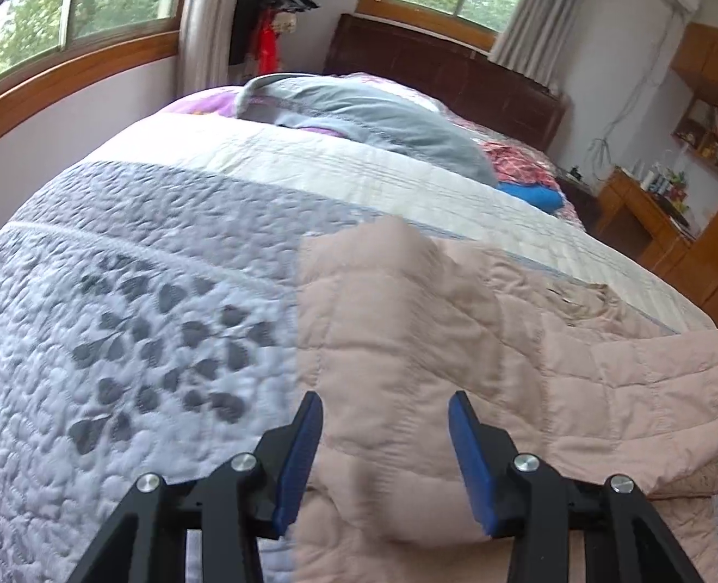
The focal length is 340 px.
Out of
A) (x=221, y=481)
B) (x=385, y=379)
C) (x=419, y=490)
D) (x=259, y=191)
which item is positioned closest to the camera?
(x=221, y=481)

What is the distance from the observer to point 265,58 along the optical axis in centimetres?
154.0

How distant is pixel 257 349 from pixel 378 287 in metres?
0.096

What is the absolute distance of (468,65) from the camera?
1.888 metres

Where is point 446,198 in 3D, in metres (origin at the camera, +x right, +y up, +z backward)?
(0.120, 0.131, -0.444)

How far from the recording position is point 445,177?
19.65 inches

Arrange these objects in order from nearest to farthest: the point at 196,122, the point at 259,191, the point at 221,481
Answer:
the point at 221,481
the point at 259,191
the point at 196,122

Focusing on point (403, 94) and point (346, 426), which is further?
point (403, 94)

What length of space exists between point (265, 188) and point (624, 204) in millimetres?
2785

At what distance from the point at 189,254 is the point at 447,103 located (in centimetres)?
240.7

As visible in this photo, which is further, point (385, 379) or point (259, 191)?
point (259, 191)

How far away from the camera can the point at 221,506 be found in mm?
58

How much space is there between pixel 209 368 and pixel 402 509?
14.8 cm

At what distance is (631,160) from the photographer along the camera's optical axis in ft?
6.628

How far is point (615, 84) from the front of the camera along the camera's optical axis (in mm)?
1670

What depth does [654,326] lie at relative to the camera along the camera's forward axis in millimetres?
340

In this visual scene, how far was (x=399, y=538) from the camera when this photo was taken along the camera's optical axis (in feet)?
0.392

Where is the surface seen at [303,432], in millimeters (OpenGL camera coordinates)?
(-17, -42, -94)

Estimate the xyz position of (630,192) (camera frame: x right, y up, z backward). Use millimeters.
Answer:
(2090, 851, -1897)

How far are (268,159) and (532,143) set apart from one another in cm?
244.4

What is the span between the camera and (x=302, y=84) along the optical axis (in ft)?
2.378

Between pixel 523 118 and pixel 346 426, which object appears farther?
pixel 523 118

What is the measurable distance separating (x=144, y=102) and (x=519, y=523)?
1732 millimetres
